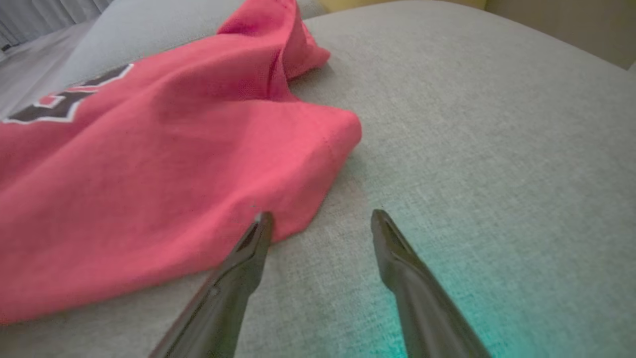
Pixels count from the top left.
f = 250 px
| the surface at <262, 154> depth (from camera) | 4.6 in. |
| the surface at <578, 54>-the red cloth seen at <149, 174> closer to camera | The red cloth seen at <149, 174>. |
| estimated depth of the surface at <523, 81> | 6.4 in. |
